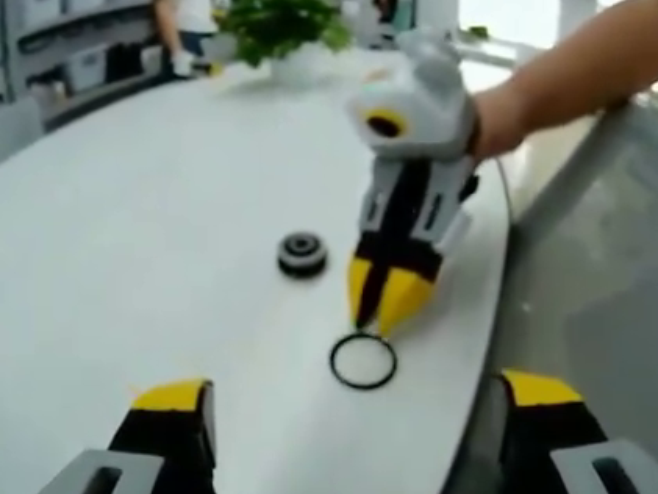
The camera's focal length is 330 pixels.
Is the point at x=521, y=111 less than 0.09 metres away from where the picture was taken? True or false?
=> false
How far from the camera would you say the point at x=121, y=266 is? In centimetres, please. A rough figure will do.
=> approximately 29 centimetres
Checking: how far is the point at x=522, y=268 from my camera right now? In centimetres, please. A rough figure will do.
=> approximately 31 centimetres
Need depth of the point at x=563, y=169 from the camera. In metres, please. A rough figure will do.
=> approximately 0.28 metres
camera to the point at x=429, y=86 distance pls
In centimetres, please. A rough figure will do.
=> approximately 18 centimetres
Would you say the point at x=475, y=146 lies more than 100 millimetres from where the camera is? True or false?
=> true
